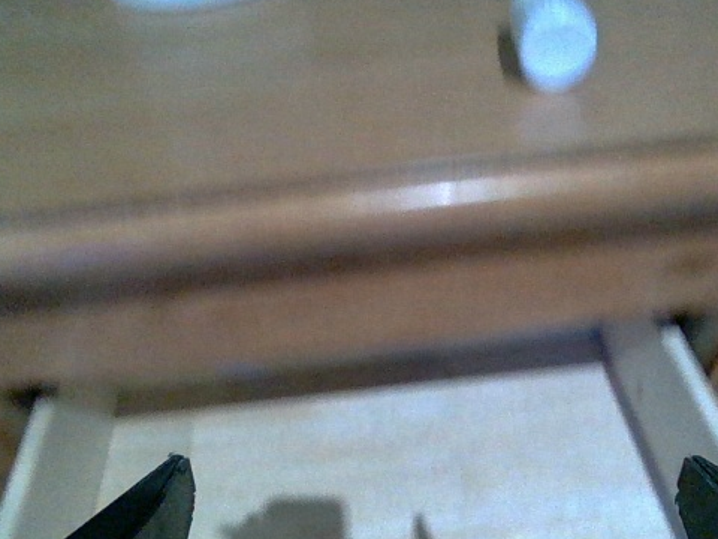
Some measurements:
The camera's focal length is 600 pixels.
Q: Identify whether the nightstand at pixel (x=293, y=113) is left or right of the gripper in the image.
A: Left
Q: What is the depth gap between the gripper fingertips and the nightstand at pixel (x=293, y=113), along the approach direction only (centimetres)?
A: 15.5 cm
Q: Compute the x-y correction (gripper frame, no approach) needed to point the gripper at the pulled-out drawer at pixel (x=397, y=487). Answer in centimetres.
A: Left: 0.1 cm and down: 16.2 cm
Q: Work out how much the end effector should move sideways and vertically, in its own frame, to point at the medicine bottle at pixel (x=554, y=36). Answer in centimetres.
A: Right: 5.2 cm and up: 5.9 cm
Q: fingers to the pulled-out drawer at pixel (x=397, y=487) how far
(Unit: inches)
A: 9.2 in
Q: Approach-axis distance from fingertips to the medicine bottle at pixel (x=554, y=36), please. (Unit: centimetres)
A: 16.1 cm
